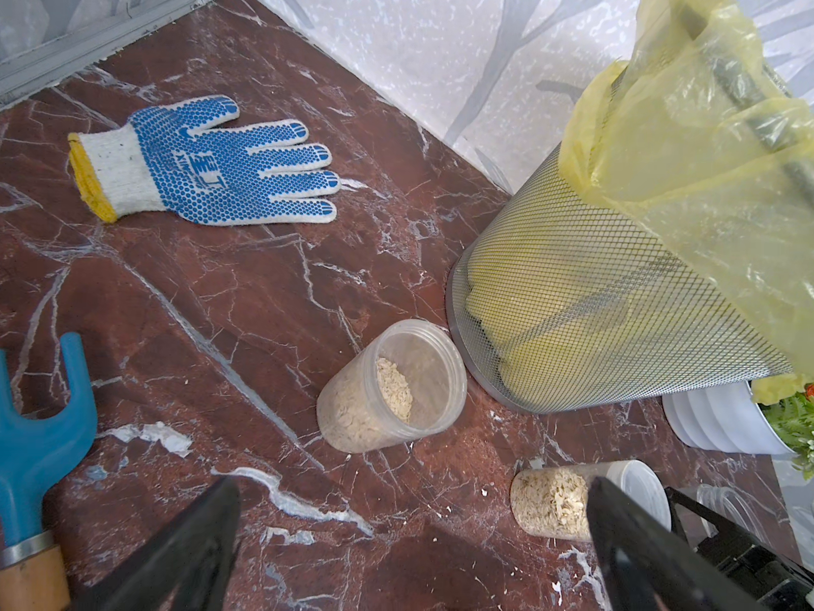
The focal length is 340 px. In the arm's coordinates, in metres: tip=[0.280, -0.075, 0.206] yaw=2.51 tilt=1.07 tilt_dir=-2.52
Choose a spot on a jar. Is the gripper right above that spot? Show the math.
Jar: pixel (358, 423)
Where the gripper would land: (281, 507)
Offset right in the picture ≈ 0.023 m
Offset up in the picture ≈ 0.042 m
Picture right, in the arm's axes = (cos(yaw), sin(yaw)) = (cos(2.51), sin(2.51)) = (-0.807, 0.590)
Picture up, in the arm's axes = (-sin(yaw), cos(yaw)) = (-0.590, -0.807)
Move = offset right × picture right + offset up × picture up = 0.023 × (-0.807, 0.590) + 0.042 × (-0.590, -0.807) = (-0.043, -0.020) m
Target = tip + move = (0.280, -0.075) + (-0.043, -0.020) = (0.237, -0.095) m
Distance to move = √((-0.043)² + (-0.020)²) = 0.047 m
Lined up (within 0.02 m)? 0.047 ≥ 0.02, so no
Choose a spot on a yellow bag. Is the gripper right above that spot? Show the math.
Yellow bag: pixel (691, 147)
Where the gripper would land: (281, 507)
Offset right in the picture ≈ 0.108 m
Offset up in the picture ≈ 0.131 m
Picture right, in the arm's axes = (cos(yaw), sin(yaw)) = (cos(2.51), sin(2.51)) = (-0.807, 0.590)
Picture up, in the arm's axes = (-sin(yaw), cos(yaw)) = (-0.590, -0.807)
Move = offset right × picture right + offset up × picture up = 0.108 × (-0.807, 0.590) + 0.131 × (-0.590, -0.807) = (-0.164, -0.042) m
Target = tip + move = (0.280, -0.075) + (-0.164, -0.042) = (0.116, -0.117) m
Distance to move = √((-0.164)² + (-0.042)²) = 0.169 m
Lined up (within 0.02 m)? 0.169 ≥ 0.02, so no
